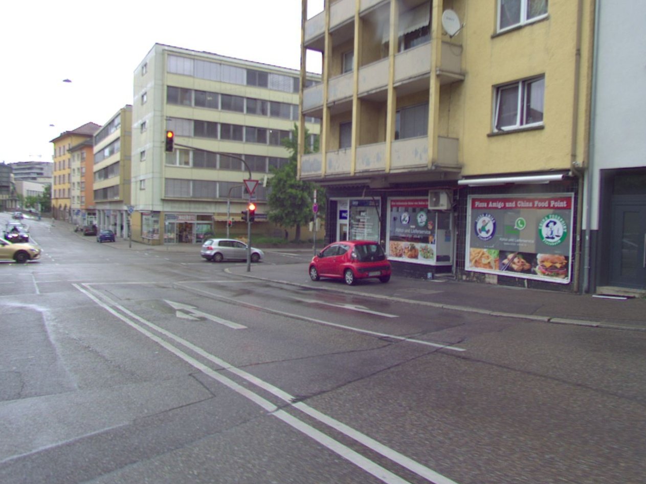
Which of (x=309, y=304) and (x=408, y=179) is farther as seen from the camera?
(x=408, y=179)

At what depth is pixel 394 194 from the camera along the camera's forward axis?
1979cm

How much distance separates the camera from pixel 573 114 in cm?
1335

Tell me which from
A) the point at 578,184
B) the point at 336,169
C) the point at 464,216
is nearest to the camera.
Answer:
the point at 578,184

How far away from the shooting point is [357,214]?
892 inches

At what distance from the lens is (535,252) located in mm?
14792

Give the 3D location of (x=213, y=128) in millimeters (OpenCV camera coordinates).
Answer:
(-11423, -11447, 52301)

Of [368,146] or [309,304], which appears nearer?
[309,304]

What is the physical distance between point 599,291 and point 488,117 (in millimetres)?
5805

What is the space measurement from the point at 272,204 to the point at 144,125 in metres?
16.4

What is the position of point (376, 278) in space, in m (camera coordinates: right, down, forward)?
(1.79, 1.21, 17.45)

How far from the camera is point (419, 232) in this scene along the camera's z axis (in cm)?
1880

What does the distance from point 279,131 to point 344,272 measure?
135 feet

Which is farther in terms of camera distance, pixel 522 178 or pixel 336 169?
pixel 336 169

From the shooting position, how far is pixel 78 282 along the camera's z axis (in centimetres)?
1784

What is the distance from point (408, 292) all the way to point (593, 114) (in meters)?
6.67

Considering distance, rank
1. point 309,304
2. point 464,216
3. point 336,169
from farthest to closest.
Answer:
point 336,169
point 464,216
point 309,304

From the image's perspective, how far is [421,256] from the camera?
1869cm

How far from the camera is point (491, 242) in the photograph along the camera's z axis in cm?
1620

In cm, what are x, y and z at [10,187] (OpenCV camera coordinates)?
(-4449, -759, 7147)

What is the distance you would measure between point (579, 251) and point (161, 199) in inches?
1693

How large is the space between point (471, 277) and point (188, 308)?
9474mm

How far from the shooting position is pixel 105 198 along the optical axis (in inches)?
2962
